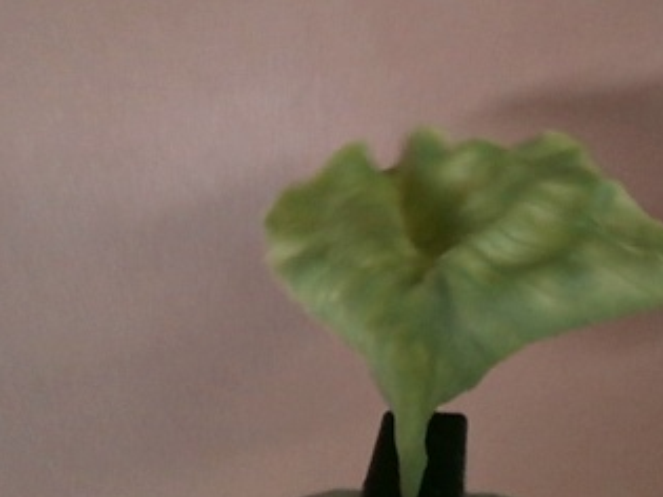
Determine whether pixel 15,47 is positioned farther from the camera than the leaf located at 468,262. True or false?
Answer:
true
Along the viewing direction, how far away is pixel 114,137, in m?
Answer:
0.323 m.
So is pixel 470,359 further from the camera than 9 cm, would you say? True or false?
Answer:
true
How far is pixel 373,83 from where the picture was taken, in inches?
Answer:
11.5 in from the camera.
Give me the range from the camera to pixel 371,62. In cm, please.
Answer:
Its depth is about 29.1 cm.
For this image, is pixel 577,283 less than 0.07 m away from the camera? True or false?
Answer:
false
